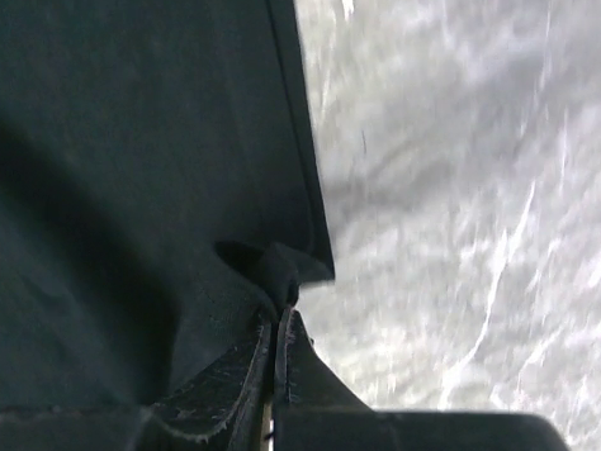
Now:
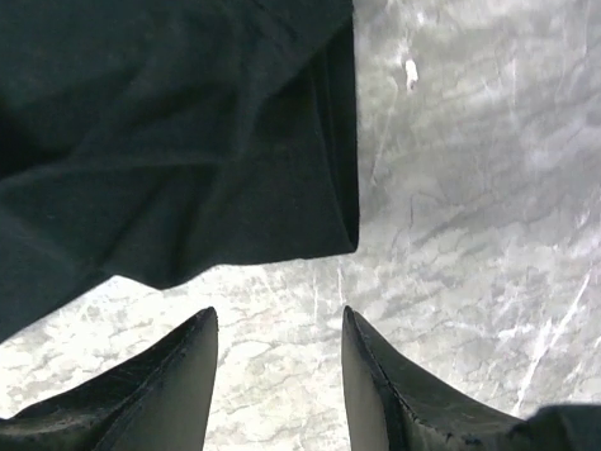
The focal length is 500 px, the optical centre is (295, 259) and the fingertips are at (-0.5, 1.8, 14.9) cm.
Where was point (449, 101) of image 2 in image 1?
[386, 24]
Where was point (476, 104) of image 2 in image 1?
[411, 25]
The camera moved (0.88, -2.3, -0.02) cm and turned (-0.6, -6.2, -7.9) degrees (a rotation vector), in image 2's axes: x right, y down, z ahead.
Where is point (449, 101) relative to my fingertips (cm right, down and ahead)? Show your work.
In image 1: (386, 24)
Lens distortion: small
Corrected for the turn = (386, 24) rotated by (0.6, 6.2, 7.9) degrees = (477, 30)
Disparity in y = 30 - 101 = -71 px
Pixels from centre = 30 - 259 = -229 px
Depth = (focal length * move down - pixels from centre * move ahead) / disparity = (500 * (-2.3) - (-229) * (-0.02)) / (-71) = (-1150 - 4.58) / (-71) = -1154.58 / (-71) = 16.3 cm
Right of the camera = (x - centre x) * depth / focal length = (449 - 295) * 16.3 / 500 = 5.0 cm
Down from the camera = (y - centre y) * depth / focal length = (101 - 259) * 16.3 / 500 = -5.2 cm
From the fingertips = (right, down, depth) - fingertips = (5.0, -5.2, 16.3) - (-0.5, 1.8, 14.9) = (5.5, -7.0, 1.4) cm
Between the fingers? no
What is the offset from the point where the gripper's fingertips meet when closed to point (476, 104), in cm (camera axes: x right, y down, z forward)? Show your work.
In image 1: (411, 25)
Lens distortion: small
Corrected for the turn = (411, 25) rotated by (0.6, 6.2, 7.9) degrees = (504, 33)
Disparity in y = 33 - 104 = -71 px
Pixels from centre = 33 - 259 = -226 px
Depth = (focal length * move down - pixels from centre * move ahead) / disparity = (500 * (-2.3) - (-226) * (-0.02)) / (-71) = (-1150 - 4.52) / (-71) = -1154.52 / (-71) = 16.3 cm
Right of the camera = (x - centre x) * depth / focal length = (476 - 295) * 16.3 / 500 = 5.9 cm
Down from the camera = (y - centre y) * depth / focal length = (104 - 259) * 16.3 / 500 = -5.1 cm
From the fingertips = (right, down, depth) - fingertips = (5.9, -5.1, 16.3) - (-0.5, 1.8, 14.9) = (6.4, -6.9, 1.4) cm
Between the fingers? no
